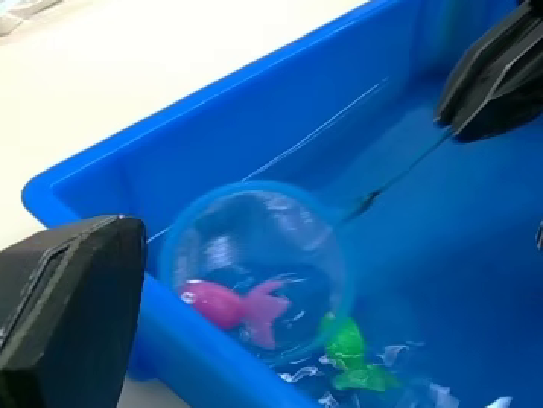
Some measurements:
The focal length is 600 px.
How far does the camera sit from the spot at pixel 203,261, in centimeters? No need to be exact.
Around 23 cm.
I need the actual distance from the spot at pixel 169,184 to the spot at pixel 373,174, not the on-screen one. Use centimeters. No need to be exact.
Around 11 cm.
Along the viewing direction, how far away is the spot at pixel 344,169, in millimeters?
Around 302 mm.
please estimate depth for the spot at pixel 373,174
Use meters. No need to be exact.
Around 0.30 m.
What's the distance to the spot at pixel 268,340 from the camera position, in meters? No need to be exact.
Around 0.22 m.
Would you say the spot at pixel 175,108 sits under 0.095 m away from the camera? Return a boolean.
False
